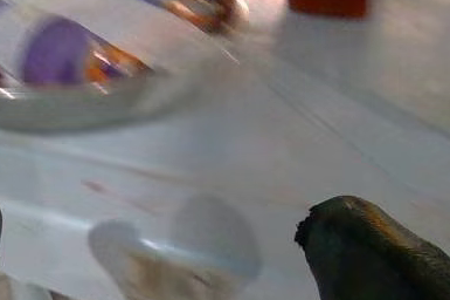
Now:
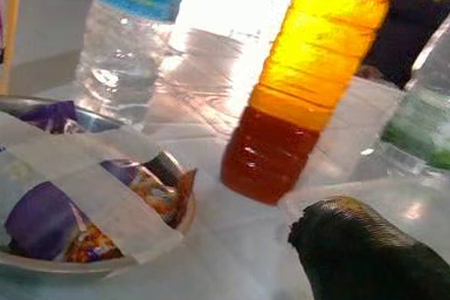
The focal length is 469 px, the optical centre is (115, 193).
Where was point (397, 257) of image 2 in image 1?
on the gripper
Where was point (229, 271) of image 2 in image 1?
[308, 90]
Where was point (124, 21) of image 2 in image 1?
out of view
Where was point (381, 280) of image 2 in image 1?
on the gripper
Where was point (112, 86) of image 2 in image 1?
out of view
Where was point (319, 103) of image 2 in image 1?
out of view
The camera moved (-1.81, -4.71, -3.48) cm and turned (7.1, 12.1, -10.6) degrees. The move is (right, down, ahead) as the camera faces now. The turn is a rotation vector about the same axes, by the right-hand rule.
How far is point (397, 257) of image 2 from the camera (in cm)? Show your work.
Same point in image 1: it moves with the camera, so can't triangulate
Estimated depth ≈ 7.2 cm
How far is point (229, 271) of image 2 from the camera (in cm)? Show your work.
Same point in image 1: (308, 90)
Lens distortion: small
Without the rotation = (308, 90) rotated by (-7.1, -12.1, 10.6) degrees = (207, 179)
Parallax in y = 179 - 271 = -92 px
Pixels from centre = 179 - 193 = -14 px
Depth = (focal length * move down - pixels from centre * move ahead) / parallax = (469 * (-4.71) - (-14) * (-3.48)) / (-92) = (-2208.99 - 48.72) / (-92) = -2257.71 / (-92) = 24.5 cm
